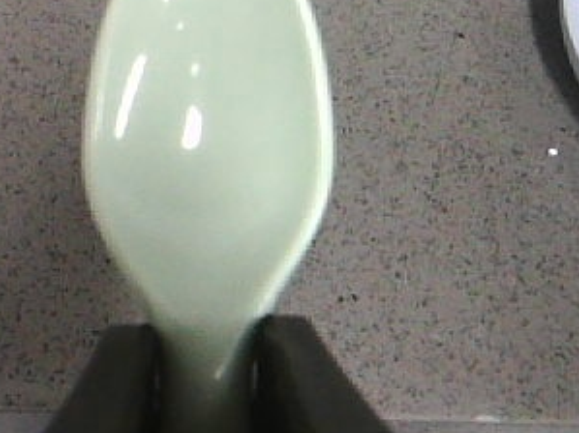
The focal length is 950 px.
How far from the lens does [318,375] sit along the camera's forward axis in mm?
102

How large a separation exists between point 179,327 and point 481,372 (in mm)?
302

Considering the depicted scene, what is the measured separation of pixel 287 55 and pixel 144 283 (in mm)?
36

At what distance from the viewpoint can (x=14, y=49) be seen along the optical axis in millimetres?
420

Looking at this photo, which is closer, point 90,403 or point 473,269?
point 90,403

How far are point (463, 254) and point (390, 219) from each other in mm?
34

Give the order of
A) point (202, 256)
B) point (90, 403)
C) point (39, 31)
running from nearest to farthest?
point (90, 403) → point (202, 256) → point (39, 31)

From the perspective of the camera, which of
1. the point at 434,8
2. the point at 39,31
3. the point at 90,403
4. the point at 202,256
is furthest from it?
the point at 434,8

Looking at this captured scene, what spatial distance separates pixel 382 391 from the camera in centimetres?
38.6

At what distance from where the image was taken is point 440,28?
0.481 m

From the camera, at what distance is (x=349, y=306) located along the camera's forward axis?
40.0 cm

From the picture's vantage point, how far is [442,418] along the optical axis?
38.9 cm

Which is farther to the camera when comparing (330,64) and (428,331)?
(330,64)

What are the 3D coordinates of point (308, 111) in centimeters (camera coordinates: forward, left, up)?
(12.6, -0.2, 1.4)

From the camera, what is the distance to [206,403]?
113 millimetres

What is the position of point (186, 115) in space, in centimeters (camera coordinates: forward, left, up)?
(12.4, 1.4, 1.3)

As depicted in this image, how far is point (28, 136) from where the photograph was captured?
0.401m

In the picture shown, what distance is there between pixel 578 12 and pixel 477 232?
125 millimetres

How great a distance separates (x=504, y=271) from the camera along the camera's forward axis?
42.4 cm

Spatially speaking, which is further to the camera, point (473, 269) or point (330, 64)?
point (330, 64)

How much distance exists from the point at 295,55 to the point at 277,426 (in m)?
0.051

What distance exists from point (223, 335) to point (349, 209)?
1.005 ft

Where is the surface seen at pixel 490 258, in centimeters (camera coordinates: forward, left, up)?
(42.5, -8.6, -1.7)
